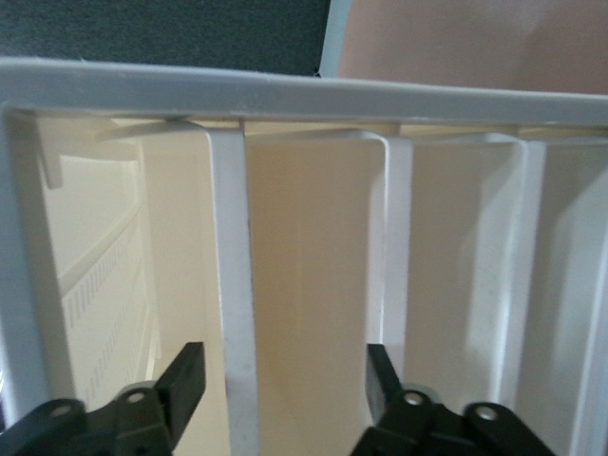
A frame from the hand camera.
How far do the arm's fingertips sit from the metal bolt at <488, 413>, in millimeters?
88 mm
